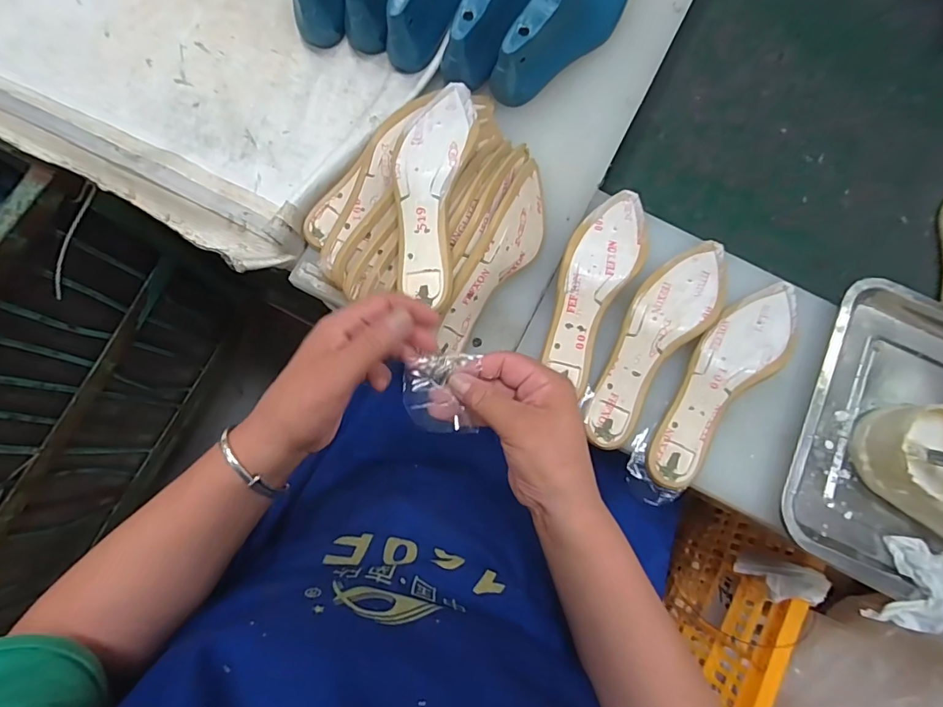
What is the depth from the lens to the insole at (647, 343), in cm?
47.2
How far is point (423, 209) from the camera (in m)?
0.430
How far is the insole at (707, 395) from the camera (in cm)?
47.0
